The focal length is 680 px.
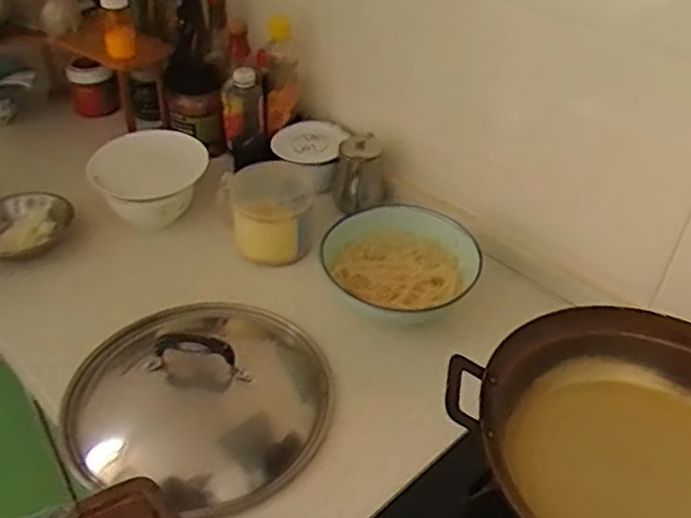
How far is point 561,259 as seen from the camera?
0.901 m

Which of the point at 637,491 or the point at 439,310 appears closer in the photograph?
the point at 637,491

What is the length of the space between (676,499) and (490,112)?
0.926 m

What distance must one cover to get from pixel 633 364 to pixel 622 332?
3.3cm

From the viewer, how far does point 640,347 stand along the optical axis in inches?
25.66

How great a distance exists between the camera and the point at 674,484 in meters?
0.556

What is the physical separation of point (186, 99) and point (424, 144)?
0.386 metres

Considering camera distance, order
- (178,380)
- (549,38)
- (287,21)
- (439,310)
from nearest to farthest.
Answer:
(178,380) < (439,310) < (287,21) < (549,38)

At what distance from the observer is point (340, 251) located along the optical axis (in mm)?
902

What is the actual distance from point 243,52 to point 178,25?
0.227 meters

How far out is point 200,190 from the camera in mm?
985

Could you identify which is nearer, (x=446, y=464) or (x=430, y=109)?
(x=446, y=464)

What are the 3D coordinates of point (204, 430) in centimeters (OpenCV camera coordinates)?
(-16.2, 19.7, 77.7)

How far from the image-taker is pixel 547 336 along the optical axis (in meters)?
0.642

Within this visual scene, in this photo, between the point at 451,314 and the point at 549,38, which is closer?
the point at 451,314

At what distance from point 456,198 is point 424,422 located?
1.484 ft

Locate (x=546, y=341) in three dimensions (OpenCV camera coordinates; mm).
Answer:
(189, 78, 638)

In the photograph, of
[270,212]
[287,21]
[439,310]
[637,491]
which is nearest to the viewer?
[637,491]

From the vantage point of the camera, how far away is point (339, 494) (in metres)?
0.678

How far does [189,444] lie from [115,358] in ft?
0.429

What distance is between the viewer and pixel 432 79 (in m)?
1.279

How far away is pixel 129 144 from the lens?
920mm

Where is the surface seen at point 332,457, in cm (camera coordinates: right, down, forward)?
(-1.3, 20.9, 71.4)
